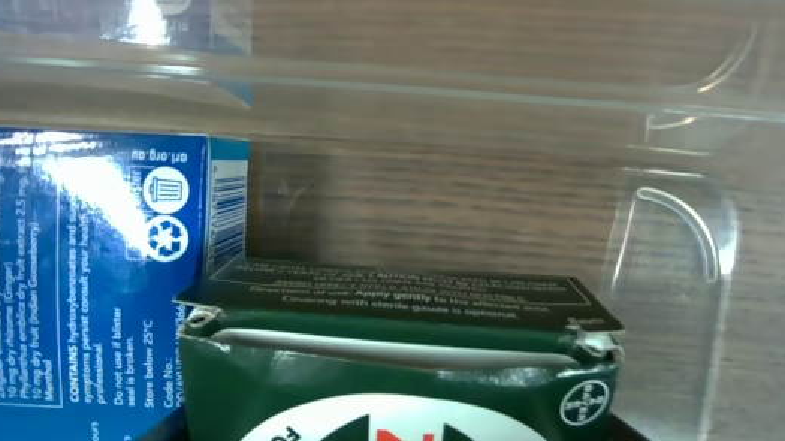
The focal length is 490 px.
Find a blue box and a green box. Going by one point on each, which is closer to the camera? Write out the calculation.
Blue box: at (68, 307), depth ≈ 9.6 cm
Green box: at (401, 389), depth ≈ 6.7 cm
Depths: 6.7 < 9.6
Closer to the camera: green box
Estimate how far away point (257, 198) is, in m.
0.130
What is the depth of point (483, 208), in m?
0.128
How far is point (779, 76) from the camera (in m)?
0.122
